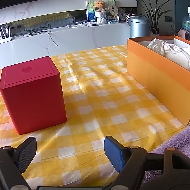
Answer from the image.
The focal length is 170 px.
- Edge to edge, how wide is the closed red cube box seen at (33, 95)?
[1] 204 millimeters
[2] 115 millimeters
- 2
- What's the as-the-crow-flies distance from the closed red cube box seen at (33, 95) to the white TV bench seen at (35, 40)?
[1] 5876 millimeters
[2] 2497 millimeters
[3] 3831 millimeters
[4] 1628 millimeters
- 4
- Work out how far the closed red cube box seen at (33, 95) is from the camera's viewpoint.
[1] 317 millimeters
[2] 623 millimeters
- 1
